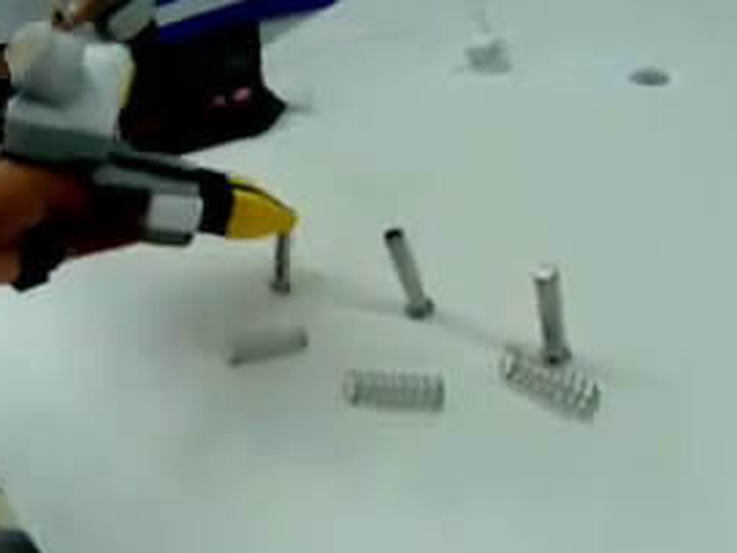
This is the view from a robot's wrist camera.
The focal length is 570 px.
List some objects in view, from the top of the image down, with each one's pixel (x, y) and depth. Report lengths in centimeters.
1. metal rod: [548, 294], 24.3 cm
2. metal rod: [418, 302], 32.3 cm
3. metal rod: [250, 348], 35.2 cm
4. metal spring: [361, 388], 29.7 cm
5. metal spring: [567, 391], 25.5 cm

